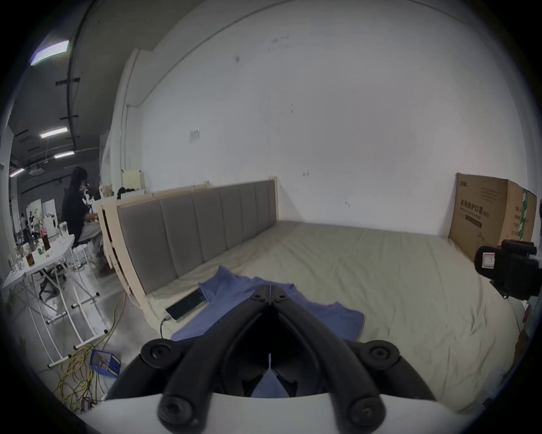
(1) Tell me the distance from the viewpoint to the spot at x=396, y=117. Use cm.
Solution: 76.4 cm
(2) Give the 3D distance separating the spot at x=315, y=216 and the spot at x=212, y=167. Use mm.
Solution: 1235 mm
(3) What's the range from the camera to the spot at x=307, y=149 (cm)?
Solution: 116.4 cm
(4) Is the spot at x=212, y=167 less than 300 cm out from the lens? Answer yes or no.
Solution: Yes
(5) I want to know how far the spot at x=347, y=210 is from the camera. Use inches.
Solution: 44.8 in
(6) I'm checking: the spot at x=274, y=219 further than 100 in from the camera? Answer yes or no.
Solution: No
